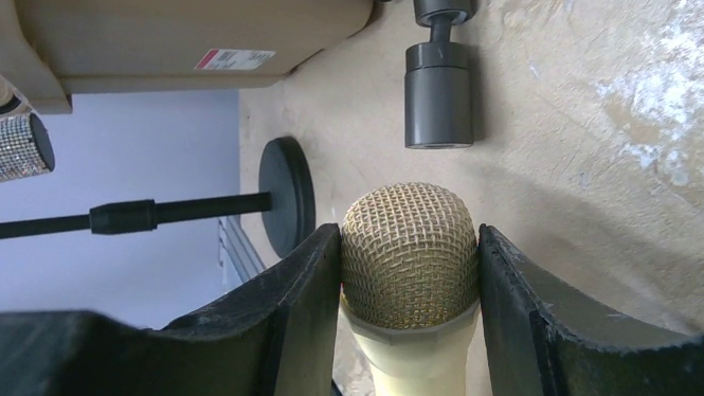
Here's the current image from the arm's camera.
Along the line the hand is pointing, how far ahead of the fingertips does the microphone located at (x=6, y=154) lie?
About 113 mm.
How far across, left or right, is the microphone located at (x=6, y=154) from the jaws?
Left: 239 mm.
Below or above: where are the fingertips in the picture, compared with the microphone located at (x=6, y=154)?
Below.
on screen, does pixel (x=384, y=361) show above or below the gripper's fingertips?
Below.
